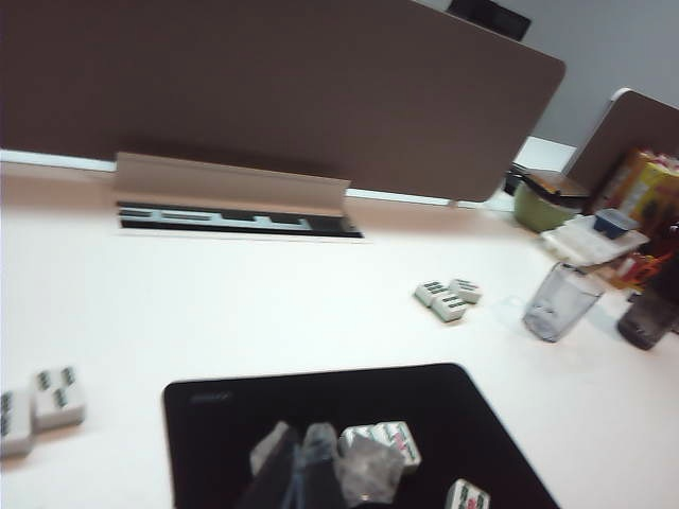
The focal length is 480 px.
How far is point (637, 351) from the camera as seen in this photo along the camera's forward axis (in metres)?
0.83

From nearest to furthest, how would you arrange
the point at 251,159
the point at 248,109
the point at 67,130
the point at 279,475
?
the point at 279,475, the point at 67,130, the point at 248,109, the point at 251,159

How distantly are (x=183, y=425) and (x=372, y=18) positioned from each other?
0.60m

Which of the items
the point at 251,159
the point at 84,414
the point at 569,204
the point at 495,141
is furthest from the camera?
the point at 569,204

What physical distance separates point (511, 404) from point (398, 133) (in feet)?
1.64

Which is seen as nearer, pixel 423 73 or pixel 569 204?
pixel 423 73

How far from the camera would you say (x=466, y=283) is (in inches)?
29.94

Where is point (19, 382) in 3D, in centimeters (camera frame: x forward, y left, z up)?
(39.4, 26.9, -10.4)

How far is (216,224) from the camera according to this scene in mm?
690

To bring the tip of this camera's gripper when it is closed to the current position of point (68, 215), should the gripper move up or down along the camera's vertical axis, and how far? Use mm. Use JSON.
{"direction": "up", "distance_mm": 86}

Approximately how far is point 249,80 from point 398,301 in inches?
15.07

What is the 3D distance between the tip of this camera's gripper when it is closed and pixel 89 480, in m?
0.34

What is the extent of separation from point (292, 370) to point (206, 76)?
421mm

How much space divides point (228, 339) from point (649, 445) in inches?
21.74

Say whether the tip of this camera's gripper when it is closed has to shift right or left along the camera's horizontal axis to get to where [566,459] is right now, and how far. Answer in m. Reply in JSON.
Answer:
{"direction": "right", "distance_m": 0.256}

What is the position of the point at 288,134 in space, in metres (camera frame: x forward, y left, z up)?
(0.774, 0.097, 0.196)

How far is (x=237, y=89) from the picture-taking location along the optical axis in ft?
2.27

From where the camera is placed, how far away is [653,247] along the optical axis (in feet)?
3.78

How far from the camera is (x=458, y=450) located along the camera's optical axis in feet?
1.64

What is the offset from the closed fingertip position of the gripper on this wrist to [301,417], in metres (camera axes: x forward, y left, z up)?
(0.369, 0.036, -0.117)

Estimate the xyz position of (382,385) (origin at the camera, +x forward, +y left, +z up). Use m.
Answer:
(0.539, -0.038, -0.145)

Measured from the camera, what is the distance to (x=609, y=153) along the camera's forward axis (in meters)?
1.18

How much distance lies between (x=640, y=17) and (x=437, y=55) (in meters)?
2.44

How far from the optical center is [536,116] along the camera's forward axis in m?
0.99

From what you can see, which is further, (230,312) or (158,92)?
(158,92)

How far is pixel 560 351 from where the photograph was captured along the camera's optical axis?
2.420 ft

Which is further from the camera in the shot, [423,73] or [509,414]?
[423,73]
